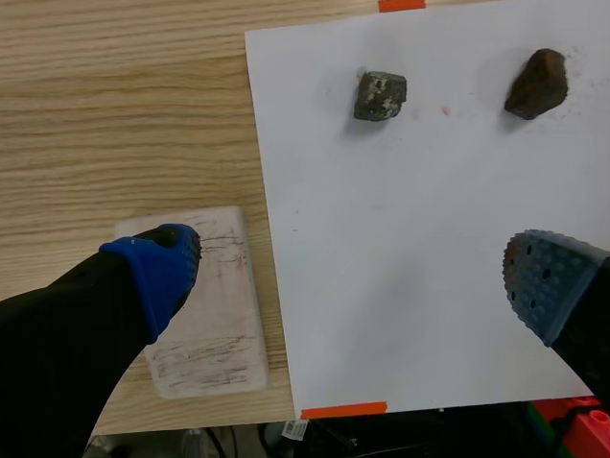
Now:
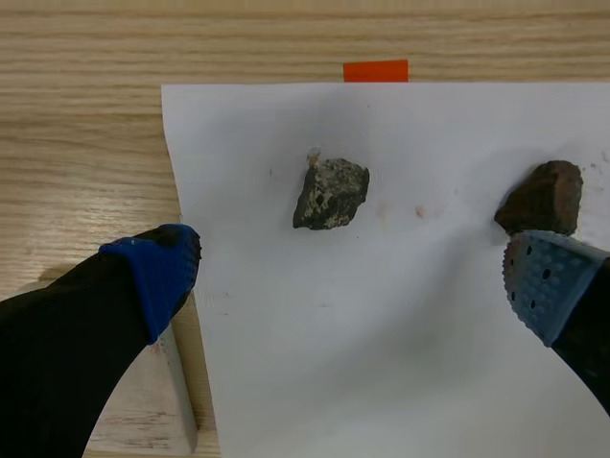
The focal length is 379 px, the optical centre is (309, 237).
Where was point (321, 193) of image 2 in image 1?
[378, 82]
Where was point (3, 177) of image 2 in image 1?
[111, 124]
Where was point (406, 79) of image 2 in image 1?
[424, 6]
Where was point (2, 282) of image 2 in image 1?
[97, 228]
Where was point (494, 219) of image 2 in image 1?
[504, 109]
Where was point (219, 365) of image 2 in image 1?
[289, 287]
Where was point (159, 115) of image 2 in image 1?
[243, 55]
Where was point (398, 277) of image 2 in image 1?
[437, 173]
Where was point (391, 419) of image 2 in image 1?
[448, 324]
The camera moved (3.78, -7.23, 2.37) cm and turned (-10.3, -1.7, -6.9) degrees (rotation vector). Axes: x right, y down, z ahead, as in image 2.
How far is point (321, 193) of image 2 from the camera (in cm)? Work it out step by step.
Same point in image 1: (378, 82)
Lens distortion: small
Without the rotation = (378, 82) rotated by (10.3, 1.7, 6.9) degrees = (421, 5)
Parallax in y = 5 - 193 = -188 px
Pixels from centre = 5 - 237 = -232 px
Depth = (focal length * move down - pixels from centre * move ahead) / parallax = (379 * (-7.23) - (-232) * 2.37) / (-188) = (-2740.17 - (-549.84)) / (-188) = -2190.33 / (-188) = 11.7 cm
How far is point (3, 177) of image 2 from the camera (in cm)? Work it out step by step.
Same point in image 1: (111, 124)
Lens distortion: small
Without the rotation = (111, 124) rotated by (10.3, 1.7, 6.9) degrees = (130, 23)
Parallax in y = 23 - 177 = -154 px
Pixels from centre = 23 - 237 = -214 px
Depth = (focal length * move down - pixels from centre * move ahead) / parallax = (379 * (-7.23) - (-214) * 2.37) / (-154) = (-2740.17 - (-507.18)) / (-154) = -2232.99 / (-154) = 14.5 cm
